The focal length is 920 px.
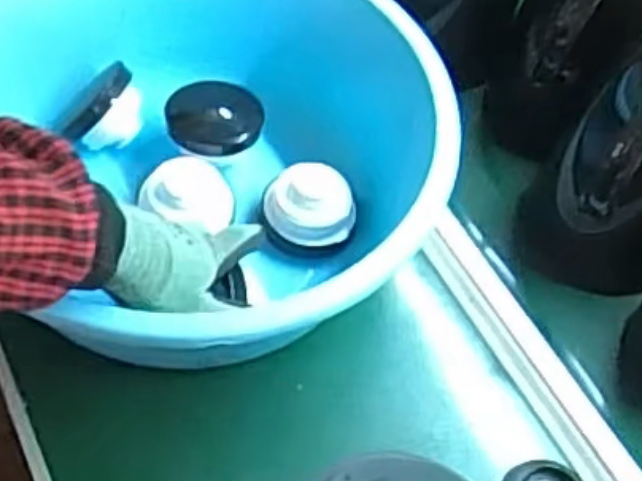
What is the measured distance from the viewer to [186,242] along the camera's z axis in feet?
1.887

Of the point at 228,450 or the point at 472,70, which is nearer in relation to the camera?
the point at 228,450

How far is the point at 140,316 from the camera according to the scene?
20.70 inches

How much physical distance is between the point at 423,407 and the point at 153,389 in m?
0.195

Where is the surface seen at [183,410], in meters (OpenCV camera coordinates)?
(-0.097, 0.120, 0.641)

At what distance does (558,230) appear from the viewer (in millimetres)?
762

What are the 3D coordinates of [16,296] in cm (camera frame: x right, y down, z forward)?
(-15.7, 2.9, 46.4)

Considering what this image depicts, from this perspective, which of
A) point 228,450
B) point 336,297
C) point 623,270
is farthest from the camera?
point 623,270

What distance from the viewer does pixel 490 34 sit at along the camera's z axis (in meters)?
0.832

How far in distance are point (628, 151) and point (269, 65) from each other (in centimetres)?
30.5

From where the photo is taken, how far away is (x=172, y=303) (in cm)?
54.2

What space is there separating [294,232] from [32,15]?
0.930ft

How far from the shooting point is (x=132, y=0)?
746mm

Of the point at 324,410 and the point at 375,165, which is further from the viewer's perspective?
the point at 375,165

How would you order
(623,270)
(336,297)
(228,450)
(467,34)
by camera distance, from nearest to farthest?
(336,297), (228,450), (623,270), (467,34)

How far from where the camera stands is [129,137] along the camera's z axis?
772 mm

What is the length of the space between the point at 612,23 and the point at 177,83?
351 millimetres

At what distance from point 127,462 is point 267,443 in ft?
0.319

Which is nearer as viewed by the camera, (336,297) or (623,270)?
(336,297)

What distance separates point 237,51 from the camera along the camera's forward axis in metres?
0.769

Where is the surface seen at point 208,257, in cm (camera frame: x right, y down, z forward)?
(-7.3, 1.1, 59.4)

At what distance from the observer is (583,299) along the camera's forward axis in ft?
2.490
